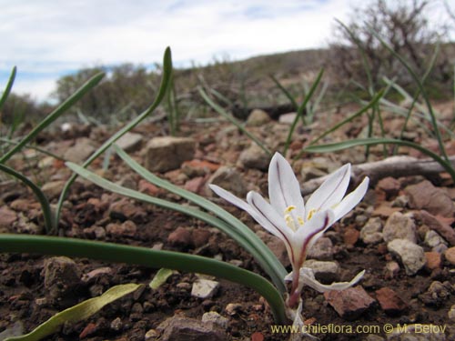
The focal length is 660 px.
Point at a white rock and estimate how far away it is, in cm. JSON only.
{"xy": [408, 255], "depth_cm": 21.3}
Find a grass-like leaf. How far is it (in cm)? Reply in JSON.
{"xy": [197, 215], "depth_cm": 20.6}
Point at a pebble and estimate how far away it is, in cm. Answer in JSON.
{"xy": [349, 302], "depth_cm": 19.0}
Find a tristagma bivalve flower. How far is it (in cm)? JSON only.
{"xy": [299, 216], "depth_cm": 18.0}
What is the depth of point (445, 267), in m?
0.212
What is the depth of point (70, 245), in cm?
15.0
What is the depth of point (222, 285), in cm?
20.7
